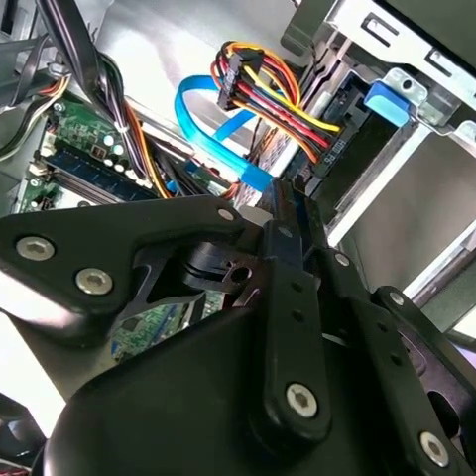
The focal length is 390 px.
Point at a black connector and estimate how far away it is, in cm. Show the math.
Location: (252, 59)
Endpoints: (222, 108), (252, 48)
Apparent size = sqrt((252 - 222)**2 + (108 - 48)**2) = 67 px
True size ~ 2.5 cm
Distance from the camera = focal length * true size / apparent size = 390 * 2.5 / 67 = 14.6 cm
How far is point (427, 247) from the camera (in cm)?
21.5
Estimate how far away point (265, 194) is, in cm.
15.7
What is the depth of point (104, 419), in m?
0.056
